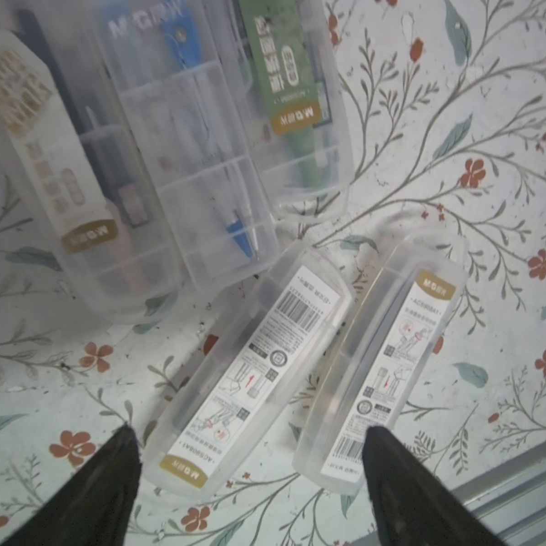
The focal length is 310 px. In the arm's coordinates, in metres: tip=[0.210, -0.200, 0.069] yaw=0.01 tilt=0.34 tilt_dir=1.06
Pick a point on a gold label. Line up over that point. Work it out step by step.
Gold label: at (440, 289)
Spot straight below the gripper: (244, 370)
Offset right in the image ≈ 0.100 m
Offset up in the image ≈ 0.029 m
Image right, in the arm's axes = (cos(yaw), sin(yaw)) = (cos(0.01), sin(0.01)) = (1.000, 0.010)
Image up, in the arm's axes = (-sin(yaw), cos(yaw)) = (-0.010, 1.000)
Move = offset right · image right + offset up · image up = 0.100 · (1.000, 0.010) + 0.029 · (-0.010, 1.000) = (0.100, 0.030) m
Goal = tip + move = (0.210, -0.200) + (0.100, 0.030) = (0.310, -0.170) m
Distance to move = √(0.100² + 0.030²) = 0.104 m
Lined up before moving (within 0.02 m)? 0.104 ≥ 0.02, so no
